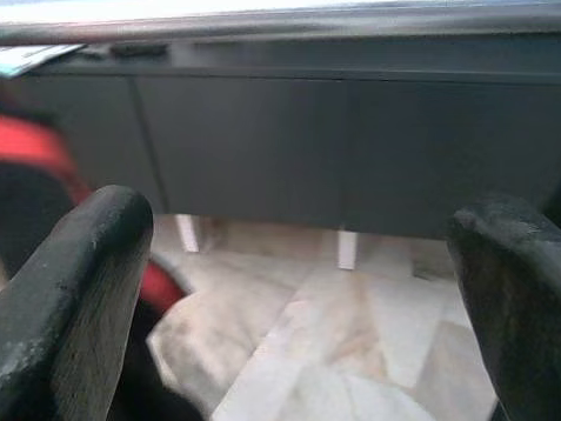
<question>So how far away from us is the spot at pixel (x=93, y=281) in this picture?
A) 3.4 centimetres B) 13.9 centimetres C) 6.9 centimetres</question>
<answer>C)</answer>
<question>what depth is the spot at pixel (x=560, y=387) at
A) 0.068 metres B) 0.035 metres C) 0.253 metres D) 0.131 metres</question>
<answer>A)</answer>
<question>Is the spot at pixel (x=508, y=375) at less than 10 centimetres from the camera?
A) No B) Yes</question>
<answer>B)</answer>
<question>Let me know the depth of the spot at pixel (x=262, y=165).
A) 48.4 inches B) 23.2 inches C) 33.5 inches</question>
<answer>C)</answer>
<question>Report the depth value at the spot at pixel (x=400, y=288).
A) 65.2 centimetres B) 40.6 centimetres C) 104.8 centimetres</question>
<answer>C)</answer>
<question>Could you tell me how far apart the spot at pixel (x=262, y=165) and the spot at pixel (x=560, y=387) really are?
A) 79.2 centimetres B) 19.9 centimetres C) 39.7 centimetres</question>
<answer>A)</answer>
